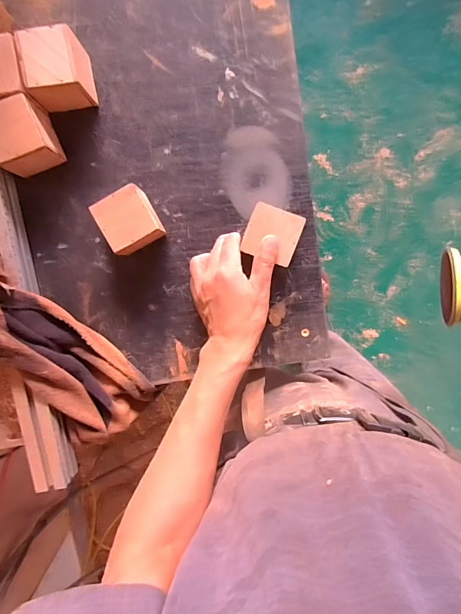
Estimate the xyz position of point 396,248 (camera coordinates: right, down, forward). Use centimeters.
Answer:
(60.6, -21.5, 128.0)

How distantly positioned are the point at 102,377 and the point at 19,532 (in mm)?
793

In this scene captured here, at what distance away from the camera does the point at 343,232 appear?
1.272m

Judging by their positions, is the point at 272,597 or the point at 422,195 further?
the point at 422,195

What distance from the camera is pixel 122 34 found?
1.428ft

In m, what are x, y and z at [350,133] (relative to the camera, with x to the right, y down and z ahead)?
(0.423, -0.610, 1.230)

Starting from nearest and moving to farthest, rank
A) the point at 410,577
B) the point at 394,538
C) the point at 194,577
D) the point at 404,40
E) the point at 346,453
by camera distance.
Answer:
the point at 410,577, the point at 394,538, the point at 194,577, the point at 346,453, the point at 404,40

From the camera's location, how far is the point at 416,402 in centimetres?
136.4

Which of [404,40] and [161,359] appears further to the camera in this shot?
[404,40]

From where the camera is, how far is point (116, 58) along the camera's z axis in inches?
17.24

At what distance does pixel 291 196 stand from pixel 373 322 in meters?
0.973

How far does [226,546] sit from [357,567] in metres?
0.107

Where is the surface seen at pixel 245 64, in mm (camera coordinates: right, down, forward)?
(19, -307, 442)

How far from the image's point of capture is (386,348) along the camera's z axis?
4.423ft

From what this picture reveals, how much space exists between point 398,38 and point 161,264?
128.4 cm

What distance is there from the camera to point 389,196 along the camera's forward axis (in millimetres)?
1270

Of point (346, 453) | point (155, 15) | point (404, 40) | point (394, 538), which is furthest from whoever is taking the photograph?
point (404, 40)

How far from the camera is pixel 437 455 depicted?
0.320 meters

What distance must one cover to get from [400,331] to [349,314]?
0.679 ft

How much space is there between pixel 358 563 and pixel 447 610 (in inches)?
1.85

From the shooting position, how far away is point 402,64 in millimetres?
1184

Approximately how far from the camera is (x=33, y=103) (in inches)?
15.96

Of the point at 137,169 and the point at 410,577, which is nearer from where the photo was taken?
the point at 410,577
